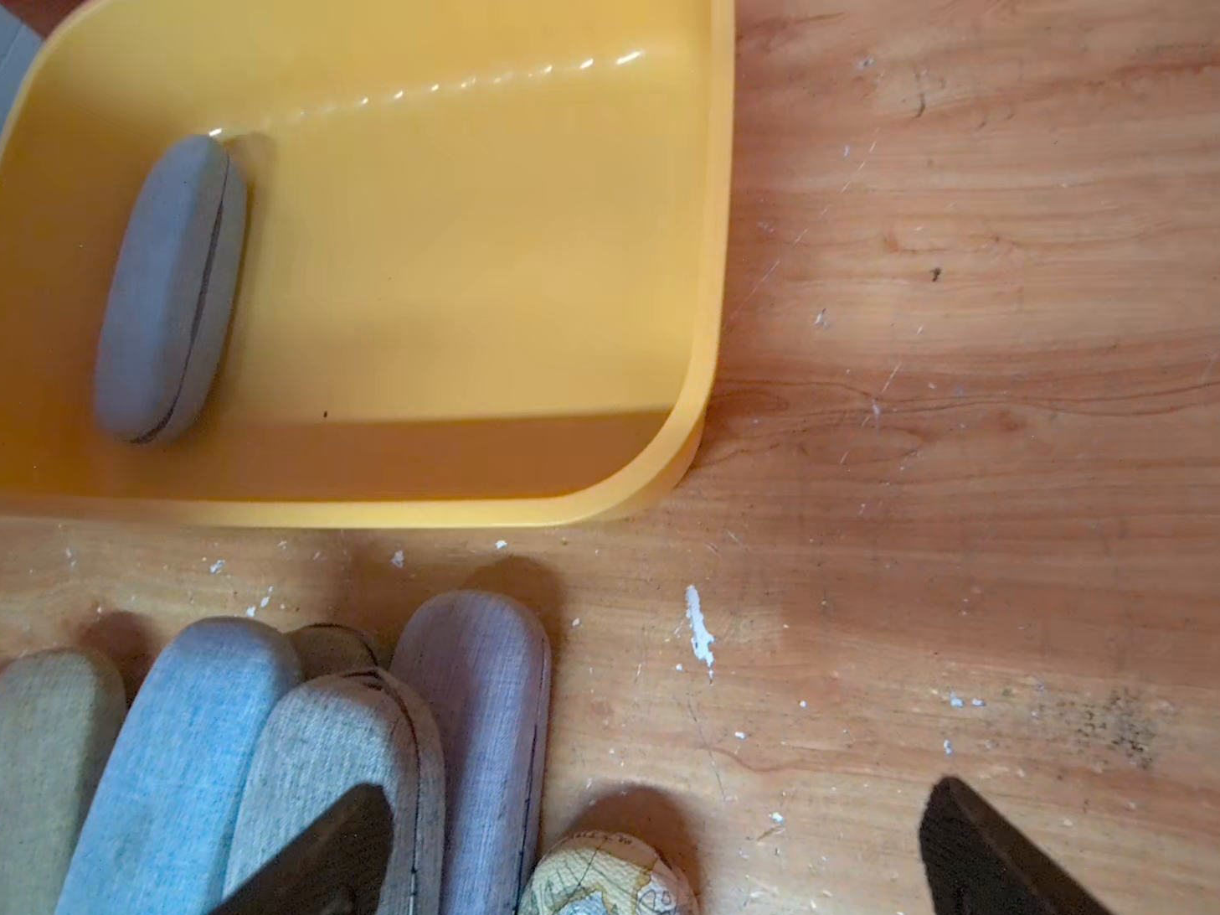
- The location of the lavender case at pixel (481, 740): how do I move the yellow tray at pixel (712, 261) there, using the camera's left/right, up/down and forward/back? (in centimetres) Positive means right and down and forward.
= [-7.7, +14.3, +3.0]
- In the wrist camera image, does the single grey case at pixel (172, 287) need to be moved right or left to be at the lavender case at pixel (481, 740)?
= right
- For moving the lavender case at pixel (481, 740) to the single grey case at pixel (172, 287), state the direction in the image: up or down.
= up
- For the yellow tray at pixel (712, 261) to reach the single grey case at pixel (172, 287), which depth direction relative to the camera is needed: farther or closer?
= farther
